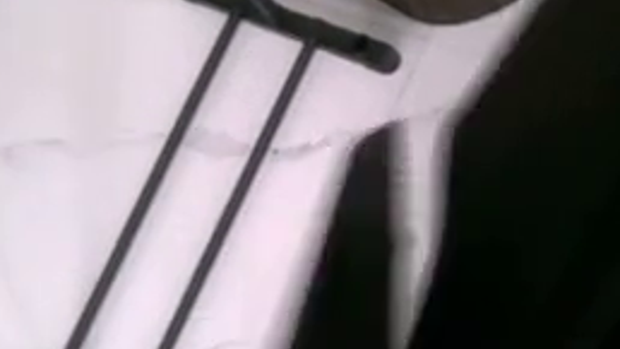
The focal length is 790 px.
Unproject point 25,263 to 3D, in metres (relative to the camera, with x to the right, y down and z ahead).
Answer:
(-0.452, 0.142, 1.276)

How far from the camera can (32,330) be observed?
1.238m

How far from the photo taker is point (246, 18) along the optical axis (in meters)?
1.247

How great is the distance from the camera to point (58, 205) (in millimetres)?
1285

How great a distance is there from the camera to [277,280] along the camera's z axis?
1129mm

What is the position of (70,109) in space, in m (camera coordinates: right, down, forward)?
(-0.395, -0.107, 1.327)

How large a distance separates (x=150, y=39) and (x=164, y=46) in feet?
0.104

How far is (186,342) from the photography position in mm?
1147

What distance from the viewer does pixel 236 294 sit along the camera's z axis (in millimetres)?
1143

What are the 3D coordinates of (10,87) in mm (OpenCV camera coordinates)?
(-512, -148, 1379)

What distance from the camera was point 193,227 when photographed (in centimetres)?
119.4

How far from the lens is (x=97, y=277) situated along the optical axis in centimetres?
122.7

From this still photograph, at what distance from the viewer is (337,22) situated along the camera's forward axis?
120.8 centimetres
